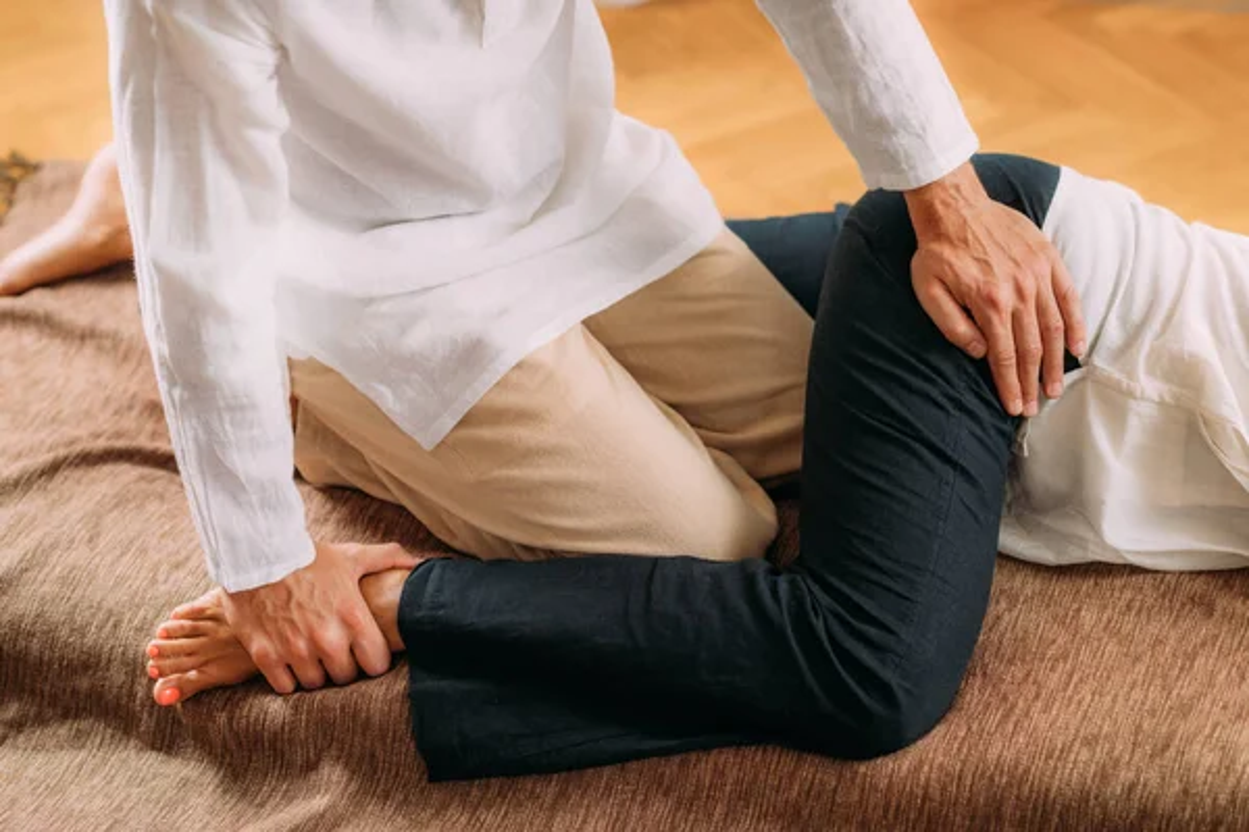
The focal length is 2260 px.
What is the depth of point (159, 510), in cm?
203.3
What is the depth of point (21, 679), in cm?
195.7
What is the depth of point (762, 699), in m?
1.753
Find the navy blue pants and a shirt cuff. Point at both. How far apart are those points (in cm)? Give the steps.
Navy blue pants: at (756, 618), depth ~ 177.2 cm
Shirt cuff: at (923, 167), depth ~ 182.1 cm
Offset across the image ~ 38.5 cm
Depth offset = 182.1 - 177.2 = 4.9 cm
Straight-line distance = sqrt(offset across the image**2 + depth offset**2) = sqrt(38.5**2 + 4.9**2) = 38.8 cm
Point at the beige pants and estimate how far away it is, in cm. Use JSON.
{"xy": [600, 427], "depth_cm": 186.0}
